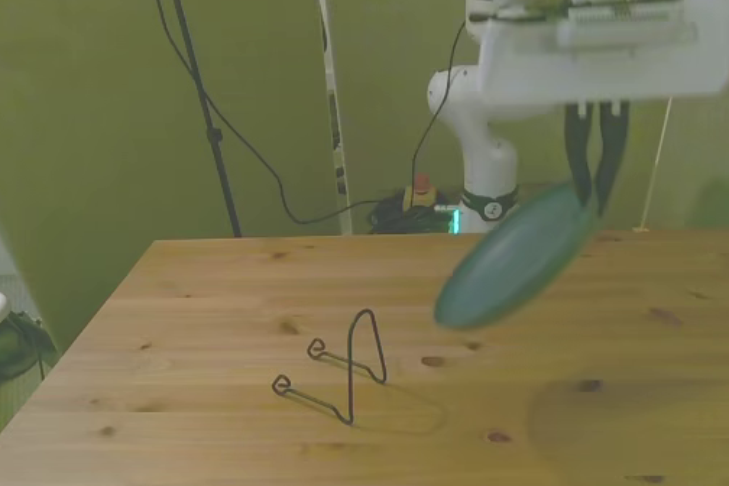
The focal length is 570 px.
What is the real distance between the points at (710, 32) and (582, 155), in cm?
12.7
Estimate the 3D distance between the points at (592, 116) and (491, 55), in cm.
9.8
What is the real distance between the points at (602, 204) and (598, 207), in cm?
0.4
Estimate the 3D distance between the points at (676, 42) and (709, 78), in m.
0.039
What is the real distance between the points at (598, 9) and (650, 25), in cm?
4.6
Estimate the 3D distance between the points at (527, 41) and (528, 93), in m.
0.039
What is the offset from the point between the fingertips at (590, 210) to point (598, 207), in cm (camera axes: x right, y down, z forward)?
0.2, -0.1, -1.2
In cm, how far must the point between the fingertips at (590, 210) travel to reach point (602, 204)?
1.5
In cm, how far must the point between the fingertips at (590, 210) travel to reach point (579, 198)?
2.0
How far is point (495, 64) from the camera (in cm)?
45.4
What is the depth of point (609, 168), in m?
0.481
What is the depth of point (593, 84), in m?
0.451
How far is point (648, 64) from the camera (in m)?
0.441
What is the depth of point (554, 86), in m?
0.455
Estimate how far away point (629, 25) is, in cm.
43.4
